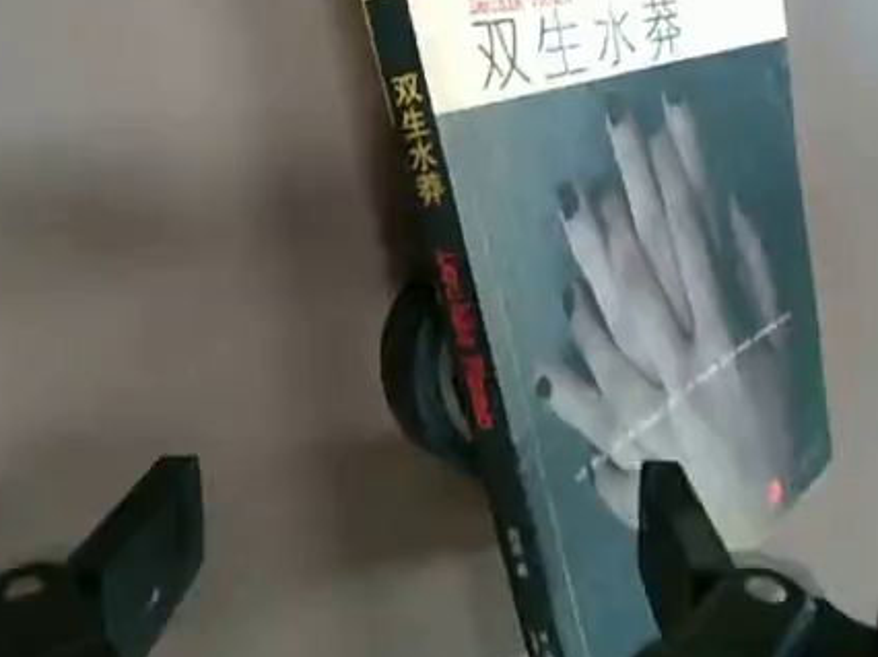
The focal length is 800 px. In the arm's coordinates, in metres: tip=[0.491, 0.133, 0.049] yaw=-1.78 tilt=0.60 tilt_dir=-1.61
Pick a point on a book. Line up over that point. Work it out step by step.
Book: at (619, 229)
Spot straight below the gripper: (322, 416)
Offset right in the picture ≈ 0.077 m
Offset up in the picture ≈ 0.045 m
Picture right, in the arm's axes = (cos(yaw), sin(yaw)) = (cos(-1.78), sin(-1.78)) = (-0.208, -0.978)
Picture up, in the arm's axes = (-sin(yaw), cos(yaw)) = (0.978, -0.208)
Move = offset right · picture right + offset up · picture up = 0.077 · (-0.208, -0.978) + 0.045 · (0.978, -0.208) = (0.028, -0.085) m
New position = tip + move = (0.491, 0.133) + (0.028, -0.085) = (0.519, 0.048) m
Length of the move = √(0.028² + (-0.085)²) = 0.089 m
Lined up before the move (within 0.02 m)? 0.089 ≥ 0.02, so no
